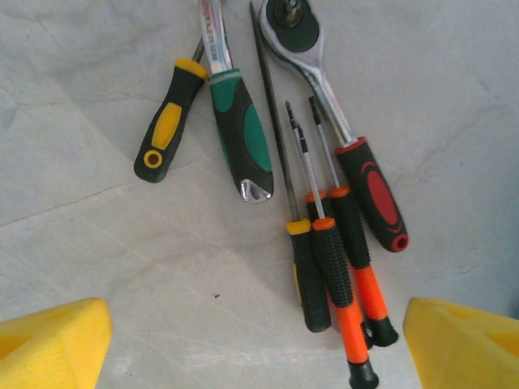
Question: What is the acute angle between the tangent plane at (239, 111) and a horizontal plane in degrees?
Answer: 3 degrees.

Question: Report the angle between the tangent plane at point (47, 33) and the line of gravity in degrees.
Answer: 90 degrees.

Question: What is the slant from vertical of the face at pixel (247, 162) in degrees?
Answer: 71 degrees.

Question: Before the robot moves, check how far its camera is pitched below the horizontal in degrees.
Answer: 79 degrees.

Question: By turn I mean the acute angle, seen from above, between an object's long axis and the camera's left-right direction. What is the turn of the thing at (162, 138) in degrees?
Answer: 67 degrees.

